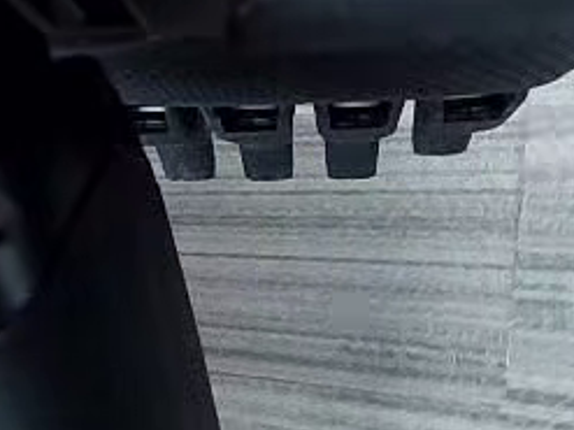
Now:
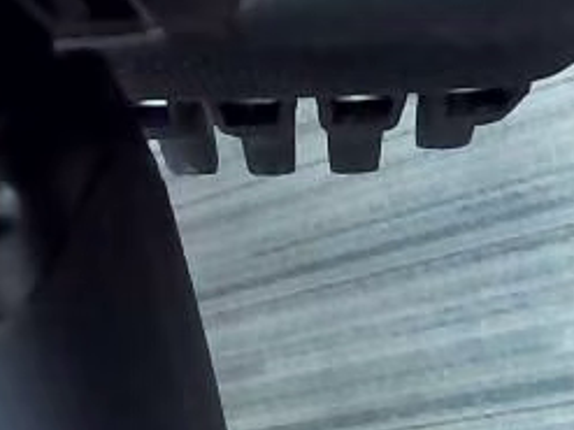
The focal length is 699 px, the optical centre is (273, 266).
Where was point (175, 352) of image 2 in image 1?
on the gripper
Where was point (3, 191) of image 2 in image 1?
on the gripper
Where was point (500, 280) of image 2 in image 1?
[355, 425]
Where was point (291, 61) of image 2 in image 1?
on the gripper
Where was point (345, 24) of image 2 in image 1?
on the gripper
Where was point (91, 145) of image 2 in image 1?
on the gripper
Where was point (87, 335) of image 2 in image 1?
on the gripper
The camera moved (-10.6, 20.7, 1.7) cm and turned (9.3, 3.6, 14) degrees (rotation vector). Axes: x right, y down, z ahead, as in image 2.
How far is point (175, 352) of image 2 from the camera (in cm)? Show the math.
Match in image 1: it moves with the camera, so can't triangulate
Depth by eye ≈ 7.5 cm
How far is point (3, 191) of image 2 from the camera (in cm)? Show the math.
Match in image 1: it moves with the camera, so can't triangulate
Depth by eye ≈ 5.2 cm
